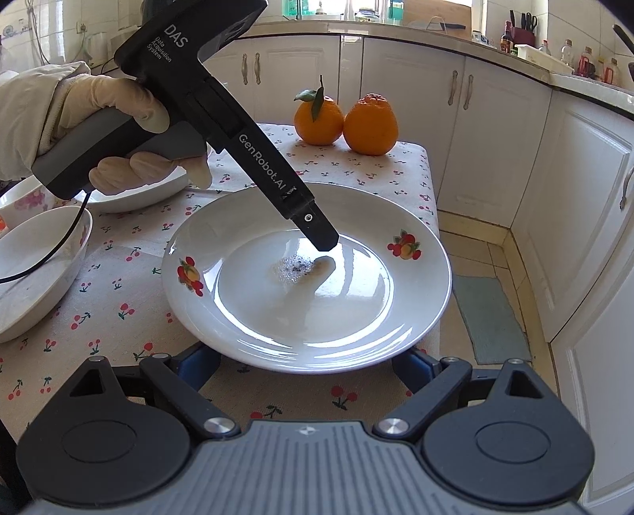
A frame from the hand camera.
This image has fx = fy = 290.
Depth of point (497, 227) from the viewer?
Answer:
1106 millimetres.
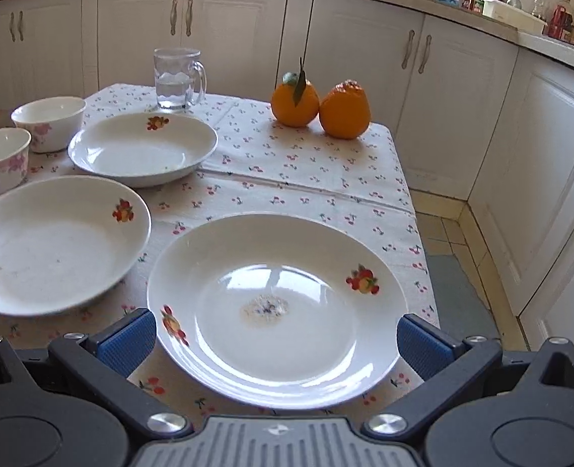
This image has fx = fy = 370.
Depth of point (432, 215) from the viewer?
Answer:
1479 millimetres.
